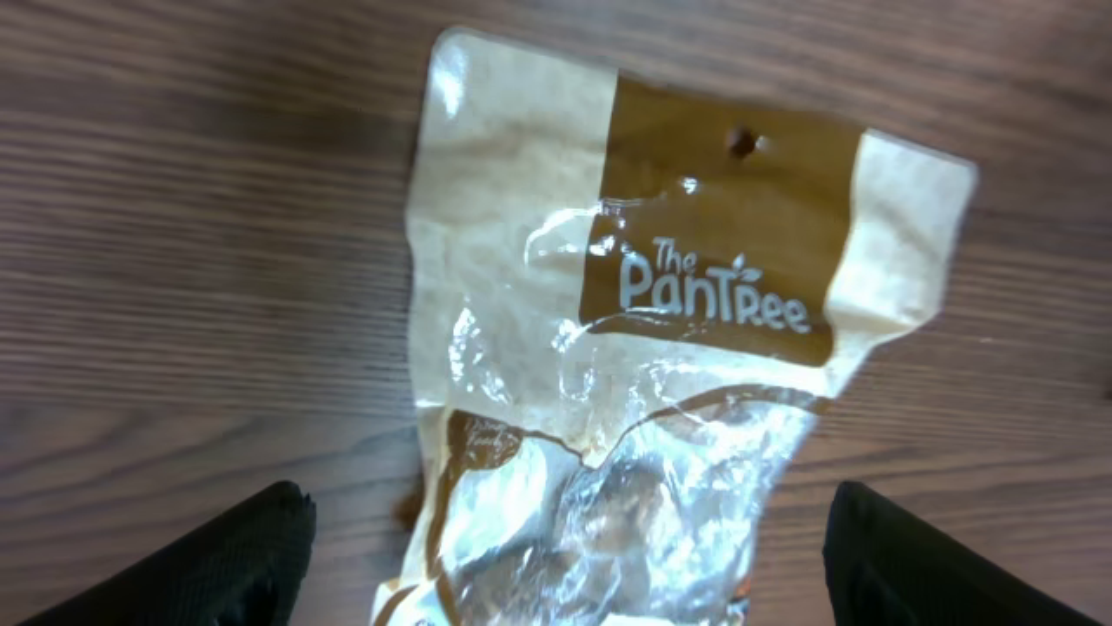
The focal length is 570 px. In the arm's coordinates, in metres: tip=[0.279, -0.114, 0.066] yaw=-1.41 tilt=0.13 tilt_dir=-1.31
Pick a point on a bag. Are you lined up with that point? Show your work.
Bag: pixel (681, 244)
Where the gripper would land: (525, 343)
Gap right in the picture ~ 0.040 m
Gap up in the picture ~ 0.026 m
Picture right, in the arm's axes = (cos(yaw), sin(yaw)) = (cos(-1.41), sin(-1.41)) = (0.160, -0.987)
Picture up, in the arm's axes = (-sin(yaw), cos(yaw)) = (0.987, 0.160)
Move = gap right * picture right + gap up * picture up = 0.040 * (0.160, -0.987) + 0.026 * (0.987, 0.160) = (0.032, -0.035) m
Goal = tip + move = (0.279, -0.114) + (0.032, -0.035) = (0.311, -0.149) m
Distance to move = sqrt(0.032**2 + (-0.035)**2) = 0.047 m
Lined up (within 0.02 m)? 0.047 >= 0.02, so no
